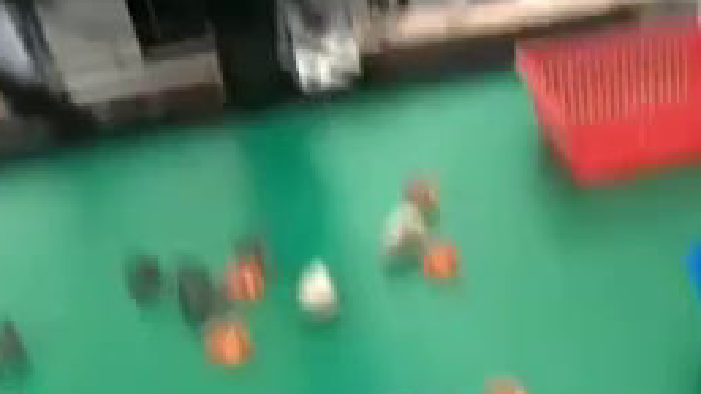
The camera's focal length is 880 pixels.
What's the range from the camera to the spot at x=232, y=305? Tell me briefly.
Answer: 0.54 m or so.
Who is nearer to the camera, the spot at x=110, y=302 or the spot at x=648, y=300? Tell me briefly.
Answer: The spot at x=648, y=300.
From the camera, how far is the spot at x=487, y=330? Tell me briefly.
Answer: Close to 0.48 m.
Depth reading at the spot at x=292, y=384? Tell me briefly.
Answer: 0.47 m, roughly.
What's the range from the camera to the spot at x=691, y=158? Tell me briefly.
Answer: Somewhere near 0.59 m.
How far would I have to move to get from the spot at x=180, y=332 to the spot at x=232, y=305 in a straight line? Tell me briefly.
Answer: 0.03 m or so.
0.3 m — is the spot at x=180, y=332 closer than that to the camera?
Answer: No.
